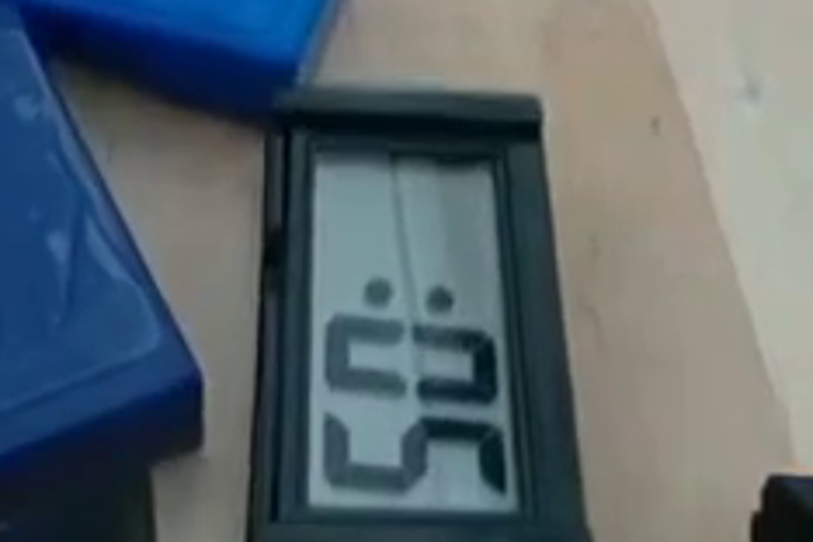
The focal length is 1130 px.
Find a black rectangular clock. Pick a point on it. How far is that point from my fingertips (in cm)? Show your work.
Where the fingertips would meet: at (447, 508), depth ≈ 10.9 cm
Black rectangular clock: at (415, 463), depth ≈ 11.9 cm
Ahead = object depth - fingertip depth = 11.9 - 10.9 = 1.0 cm
Right of the fingertips ≈ -0.2 cm
Down from the fingertips ≈ -0.3 cm
Total distance = √(ahead² + right² + down²) = √(1.0² + (-0.2)² + (-0.3)²) = 1.1 cm
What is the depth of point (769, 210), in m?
0.156
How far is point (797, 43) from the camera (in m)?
0.174
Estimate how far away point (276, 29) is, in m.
0.147
